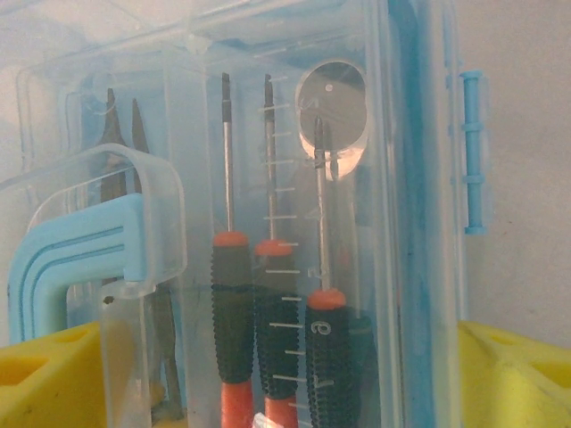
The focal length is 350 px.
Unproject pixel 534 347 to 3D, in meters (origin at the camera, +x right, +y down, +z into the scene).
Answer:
(0.054, 0.029, 0.075)

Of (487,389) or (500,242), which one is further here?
(500,242)

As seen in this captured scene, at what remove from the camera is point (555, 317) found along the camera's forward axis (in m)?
0.153

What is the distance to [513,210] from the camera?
0.512 feet

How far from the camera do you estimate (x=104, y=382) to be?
0.269ft

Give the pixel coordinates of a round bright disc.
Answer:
(332, 107)

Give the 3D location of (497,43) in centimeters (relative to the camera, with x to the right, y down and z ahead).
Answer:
(9.7, -7.8, 15.8)

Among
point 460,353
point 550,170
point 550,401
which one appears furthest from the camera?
point 550,170

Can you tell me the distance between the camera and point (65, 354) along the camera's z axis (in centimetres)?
7.1

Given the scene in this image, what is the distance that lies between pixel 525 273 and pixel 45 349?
0.178m

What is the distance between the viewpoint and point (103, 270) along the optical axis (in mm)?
91

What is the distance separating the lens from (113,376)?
0.281 ft

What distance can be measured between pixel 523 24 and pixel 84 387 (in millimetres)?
209

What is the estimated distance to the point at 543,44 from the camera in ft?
0.499

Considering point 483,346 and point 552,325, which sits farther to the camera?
point 552,325

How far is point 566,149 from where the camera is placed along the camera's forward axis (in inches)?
5.85

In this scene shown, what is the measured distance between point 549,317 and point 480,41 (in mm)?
129
